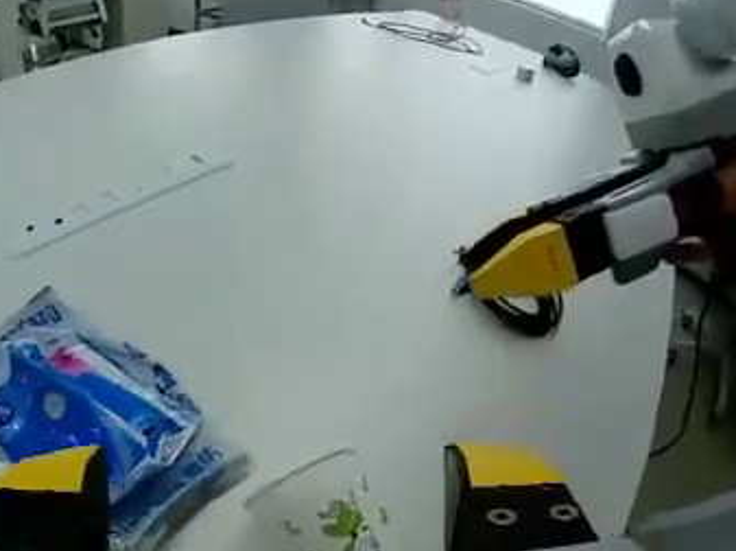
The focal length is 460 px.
does the camera sit more than 10 cm from point <3, 466>
Yes or no?
=> Yes
does the camera sit more than 20 cm from point <435, 425>
Yes or no?
=> Yes
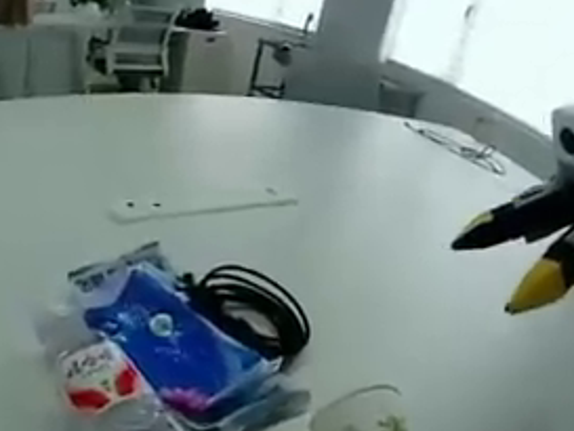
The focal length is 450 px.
does the camera sit more than 60 cm from point <51, 74>
Yes or no?
=> Yes
does the camera sit more than 500 cm from point <127, 24>
Yes or no?
=> No
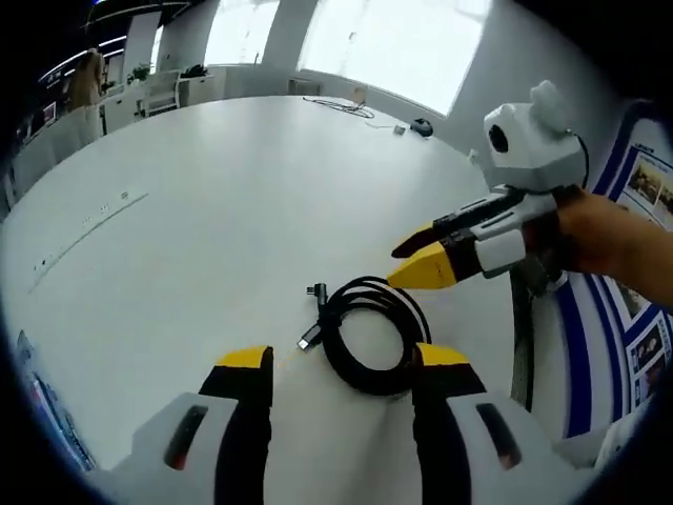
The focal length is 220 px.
does the camera sit more than 20 cm from point <417, 352>
Yes or no?
=> No
does the camera sit more than 50 cm from point <361, 108>
Yes or no?
=> Yes
